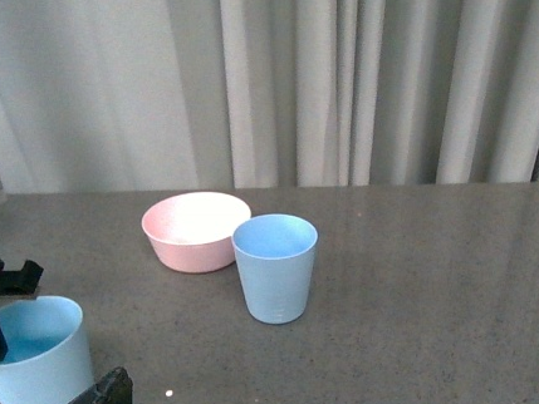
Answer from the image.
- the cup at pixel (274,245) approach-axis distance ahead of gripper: 359 mm
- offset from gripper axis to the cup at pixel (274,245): Left 30 mm, then down 157 mm
